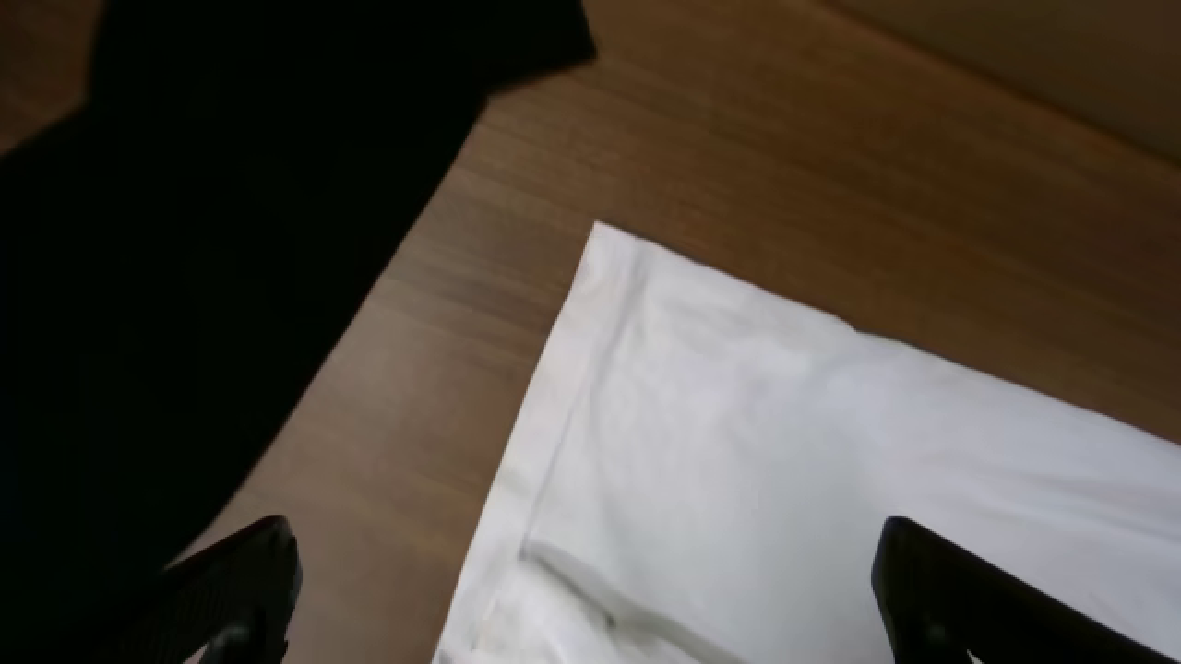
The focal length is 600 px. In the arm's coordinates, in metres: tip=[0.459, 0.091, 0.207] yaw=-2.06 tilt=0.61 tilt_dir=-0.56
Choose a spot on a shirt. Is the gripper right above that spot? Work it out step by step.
Shirt: at (794, 460)
Going straight down, the gripper lands at: (567, 463)
Gap right in the image ≈ 0.121 m
Gap up in the image ≈ 0.003 m
Image right, in the arm's axes = (cos(yaw), sin(yaw)) = (cos(-2.06), sin(-2.06)) = (-0.470, -0.883)
Image up, in the arm's axes = (-sin(yaw), cos(yaw)) = (0.883, -0.470)
Move = gap right · image right + gap up · image up = 0.121 · (-0.470, -0.883) + 0.003 · (0.883, -0.470) = (-0.054, -0.108) m
Target = tip + move = (0.459, 0.091) + (-0.054, -0.108) = (0.405, -0.017) m
Distance to move = √((-0.054)² + (-0.108)²) = 0.121 m
Lined up (within 0.02 m)? 0.121 ≥ 0.02, so no
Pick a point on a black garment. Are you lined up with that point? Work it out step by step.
Black garment: at (185, 240)
Going straight down, the gripper lands at: (567, 463)
Gap right in the image ≈ -0.202 m
Gap up in the image ≈ 0.113 m
Image right, in the arm's axes = (cos(yaw), sin(yaw)) = (cos(-2.06), sin(-2.06)) = (-0.470, -0.883)
Image up, in the arm's axes = (-sin(yaw), cos(yaw)) = (0.883, -0.470)
Move = gap right · image right + gap up · image up = -0.202 · (-0.470, -0.883) + 0.113 · (0.883, -0.470) = (0.195, 0.125) m
Target = tip + move = (0.459, 0.091) + (0.195, 0.125) = (0.654, 0.216) m
Distance to move = √(0.195² + 0.125²) = 0.232 m
Lined up (within 0.02 m)? 0.232 ≥ 0.02, so no
